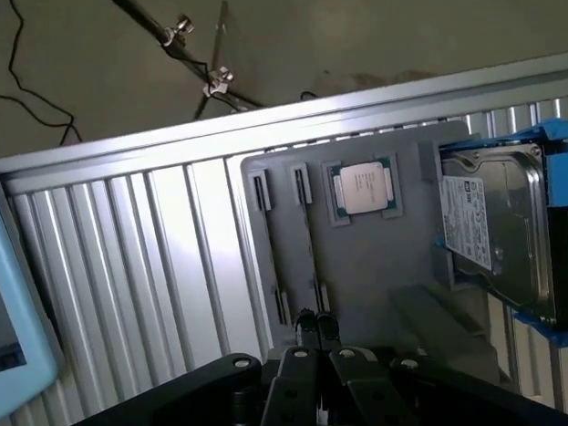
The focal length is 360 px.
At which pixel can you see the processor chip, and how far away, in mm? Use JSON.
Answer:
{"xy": [362, 188], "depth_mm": 312}

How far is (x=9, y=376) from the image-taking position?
12.82 inches

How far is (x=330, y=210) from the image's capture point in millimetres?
320

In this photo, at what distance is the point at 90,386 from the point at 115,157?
0.239m

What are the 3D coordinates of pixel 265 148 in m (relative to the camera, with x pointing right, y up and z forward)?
(-0.017, 0.060, 0.334)

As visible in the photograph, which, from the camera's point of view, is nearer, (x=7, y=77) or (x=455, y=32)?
(x=455, y=32)

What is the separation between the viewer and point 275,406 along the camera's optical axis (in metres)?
0.076

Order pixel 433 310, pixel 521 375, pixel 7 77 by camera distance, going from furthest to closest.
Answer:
pixel 7 77, pixel 521 375, pixel 433 310

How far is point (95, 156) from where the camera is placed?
1.120ft

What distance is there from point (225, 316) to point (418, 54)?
113.7cm

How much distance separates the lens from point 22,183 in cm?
34.5

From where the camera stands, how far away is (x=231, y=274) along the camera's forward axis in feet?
1.152

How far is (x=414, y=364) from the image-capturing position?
10.0cm

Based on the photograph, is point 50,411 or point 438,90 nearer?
point 438,90

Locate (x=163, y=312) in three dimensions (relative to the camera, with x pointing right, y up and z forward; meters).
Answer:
(-0.121, -0.100, 0.358)

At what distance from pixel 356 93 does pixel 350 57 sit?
0.953 metres

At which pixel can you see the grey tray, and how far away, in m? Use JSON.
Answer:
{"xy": [374, 266], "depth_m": 0.333}

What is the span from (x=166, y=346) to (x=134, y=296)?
0.196 ft

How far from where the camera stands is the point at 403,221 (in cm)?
32.7
